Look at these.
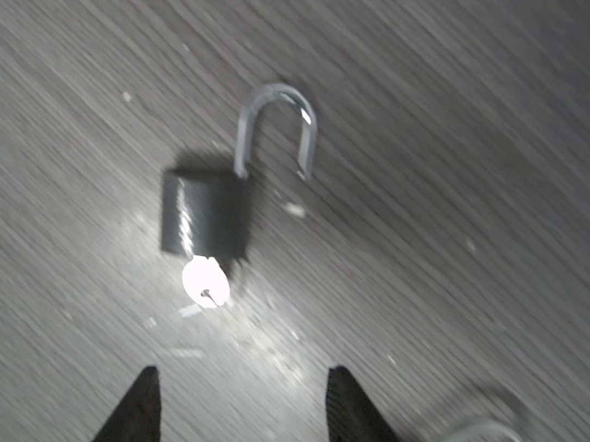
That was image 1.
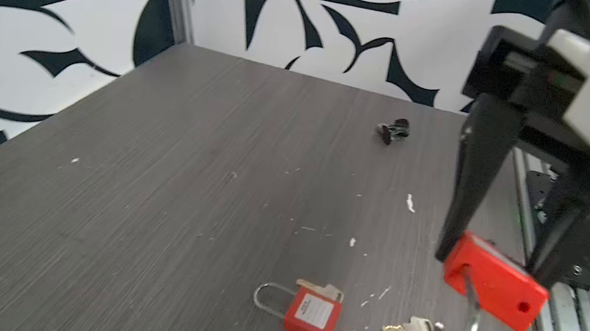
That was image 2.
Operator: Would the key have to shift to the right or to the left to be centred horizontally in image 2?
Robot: left
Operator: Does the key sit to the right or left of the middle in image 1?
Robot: left
